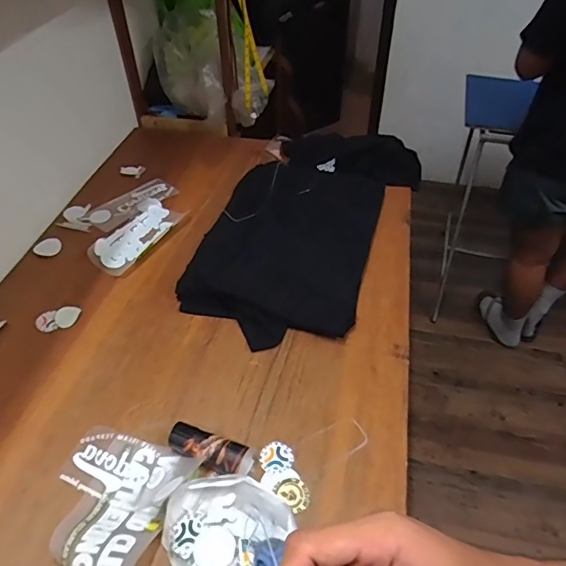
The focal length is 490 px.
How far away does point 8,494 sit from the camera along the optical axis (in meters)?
0.774

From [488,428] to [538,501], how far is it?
0.863 ft

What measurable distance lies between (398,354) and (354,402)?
0.146m

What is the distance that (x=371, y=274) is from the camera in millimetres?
1167

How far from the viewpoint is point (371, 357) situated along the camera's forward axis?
38.21 inches

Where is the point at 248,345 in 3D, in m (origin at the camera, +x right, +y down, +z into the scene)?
(-0.070, 0.125, 0.987)

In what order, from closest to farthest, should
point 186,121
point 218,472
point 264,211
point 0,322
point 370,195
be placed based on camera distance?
1. point 218,472
2. point 0,322
3. point 264,211
4. point 370,195
5. point 186,121

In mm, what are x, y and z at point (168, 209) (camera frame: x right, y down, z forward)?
(-306, -196, 1311)

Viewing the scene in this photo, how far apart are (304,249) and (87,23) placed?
907 mm

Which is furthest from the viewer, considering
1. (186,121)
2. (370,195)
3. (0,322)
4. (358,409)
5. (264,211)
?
(186,121)

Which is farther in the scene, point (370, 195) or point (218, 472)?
point (370, 195)

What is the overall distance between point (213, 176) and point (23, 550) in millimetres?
1010

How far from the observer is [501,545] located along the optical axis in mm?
1447

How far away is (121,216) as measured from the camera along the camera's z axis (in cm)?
128.6

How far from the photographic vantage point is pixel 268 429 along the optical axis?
848mm

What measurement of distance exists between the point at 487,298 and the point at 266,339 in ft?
4.683

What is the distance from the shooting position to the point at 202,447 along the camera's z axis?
0.780 meters

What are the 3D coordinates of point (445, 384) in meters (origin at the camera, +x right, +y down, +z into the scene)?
(0.614, 0.382, 1.855)

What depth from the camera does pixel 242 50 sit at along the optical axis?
4.787 ft

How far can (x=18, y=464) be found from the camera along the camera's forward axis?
80.8 cm

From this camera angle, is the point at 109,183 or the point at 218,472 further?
the point at 109,183

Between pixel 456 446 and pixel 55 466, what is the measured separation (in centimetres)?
133.3

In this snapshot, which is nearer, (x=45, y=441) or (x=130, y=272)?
(x=45, y=441)
